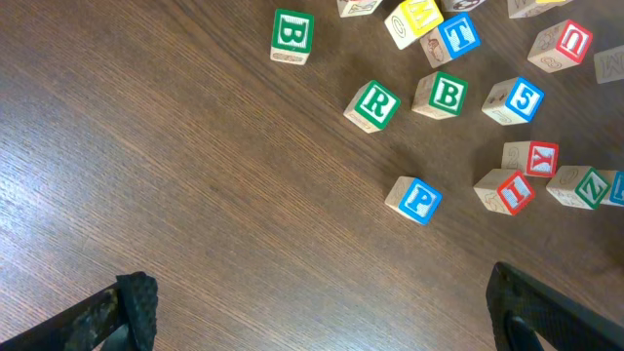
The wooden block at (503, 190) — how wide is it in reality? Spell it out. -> Forty-one millimetres.
